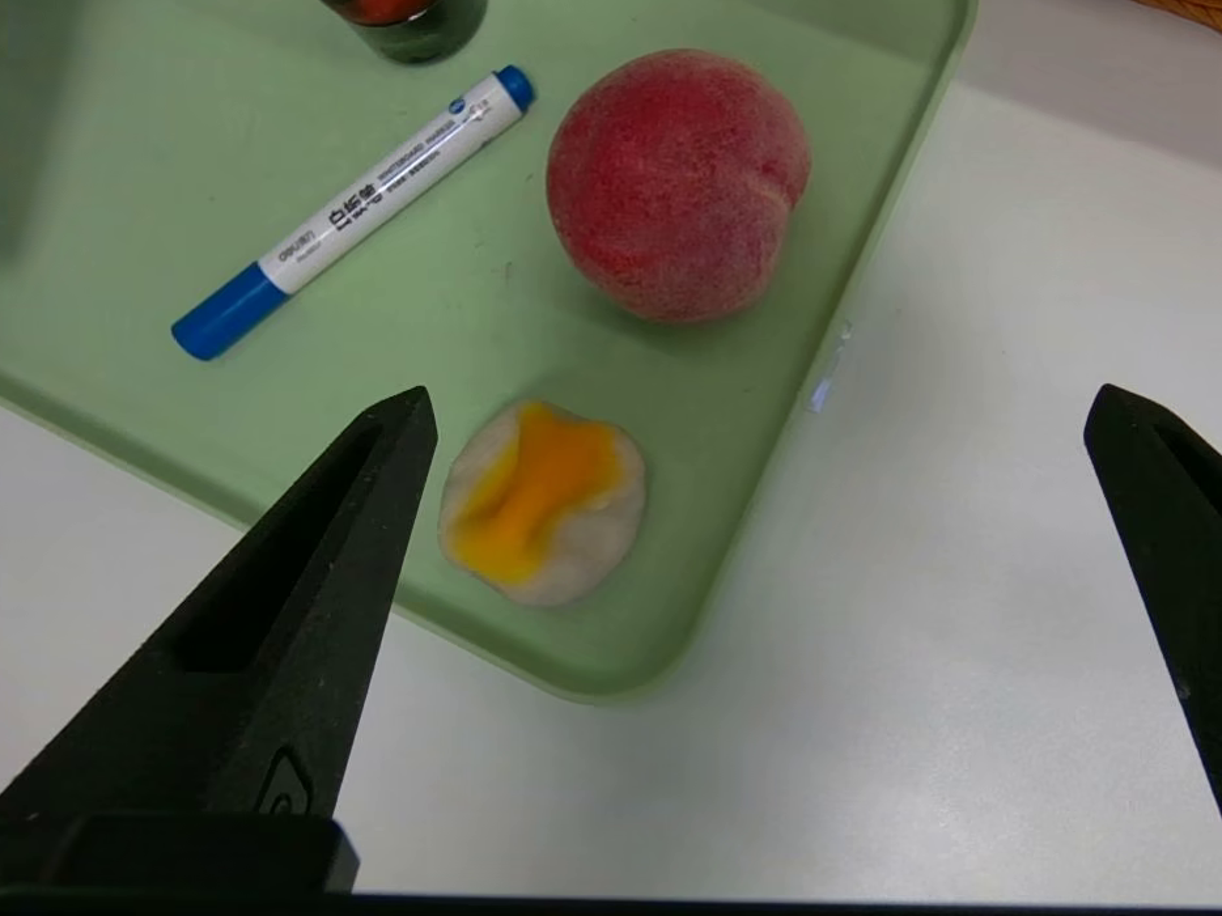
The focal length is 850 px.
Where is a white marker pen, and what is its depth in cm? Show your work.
Position in the image: (488, 109)
Edge pixels: (184, 348), (526, 78)
Apparent size = √((526 − 184)² + (348 − 78)²) = 436 px
Physical size ≈ 14.5 cm
Depth = focal length × physical size / apparent size = 850 × 14.5 / 436 = 28.3 cm
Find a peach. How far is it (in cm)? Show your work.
Position in the image: (680, 155)
Edge pixels: (625, 308), (719, 57)
Apparent size = √((719 − 625)² + (308 − 57)²) = 268 px
Physical size ≈ 6.9 cm
Depth = focal length × physical size / apparent size = 850 × 6.9 / 268 = 21.9 cm
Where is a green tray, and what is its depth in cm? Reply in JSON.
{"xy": [169, 106], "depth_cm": 30.8}
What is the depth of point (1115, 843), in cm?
24.2
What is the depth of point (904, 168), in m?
0.265
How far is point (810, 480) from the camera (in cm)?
26.4
